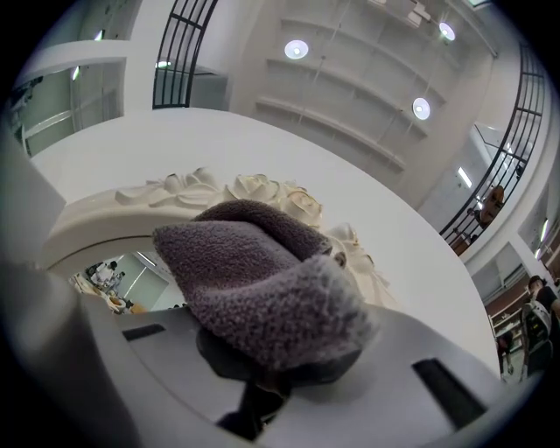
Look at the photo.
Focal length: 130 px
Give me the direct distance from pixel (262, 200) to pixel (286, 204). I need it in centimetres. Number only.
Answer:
2.1
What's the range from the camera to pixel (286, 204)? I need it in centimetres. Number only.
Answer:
11.7
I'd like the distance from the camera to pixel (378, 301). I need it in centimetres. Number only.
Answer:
8.7
